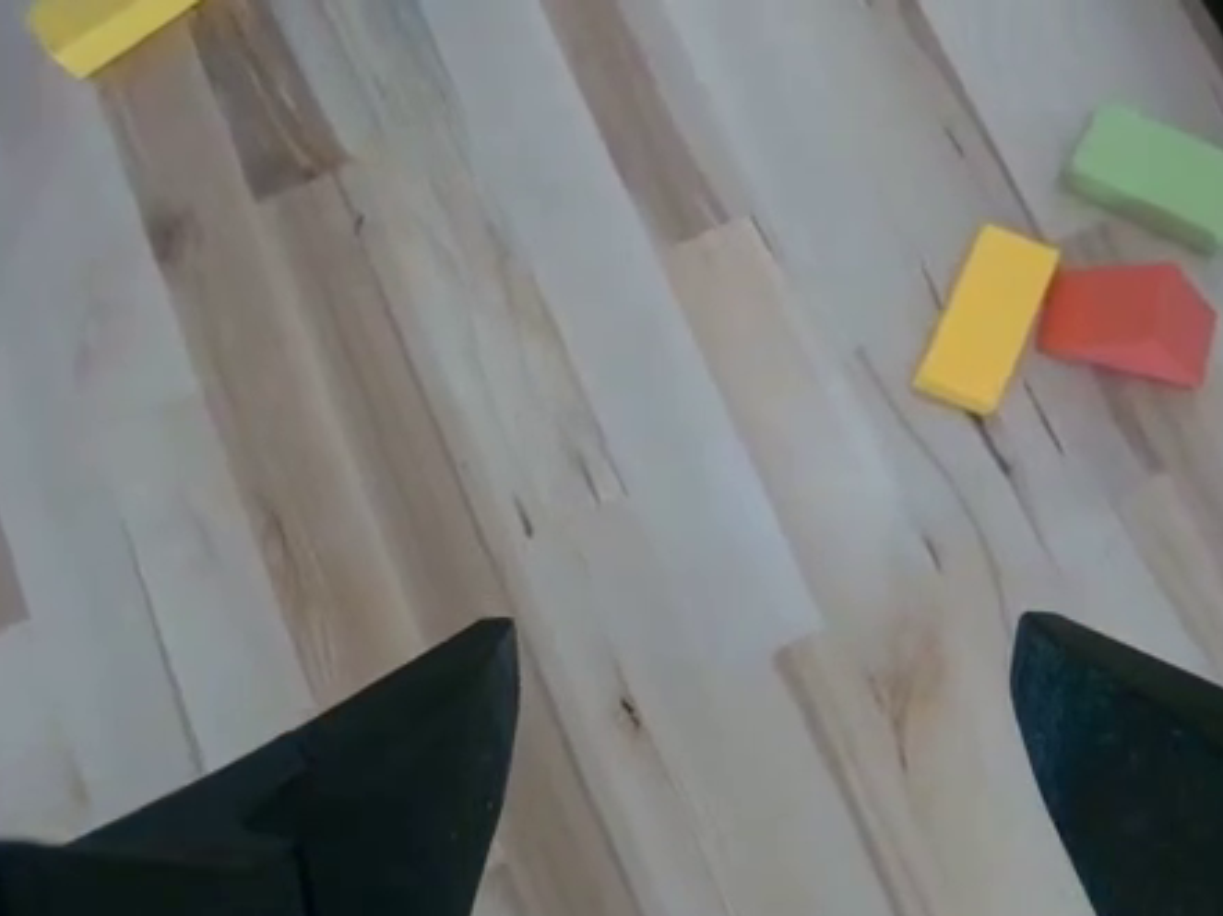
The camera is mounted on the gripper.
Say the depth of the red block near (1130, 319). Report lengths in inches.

12 inches

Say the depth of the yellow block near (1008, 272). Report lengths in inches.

12 inches

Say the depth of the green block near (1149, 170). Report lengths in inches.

12 inches

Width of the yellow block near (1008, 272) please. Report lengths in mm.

29 millimeters

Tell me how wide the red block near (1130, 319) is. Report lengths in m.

0.04 meters

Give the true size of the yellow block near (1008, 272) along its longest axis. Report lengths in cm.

6 centimeters

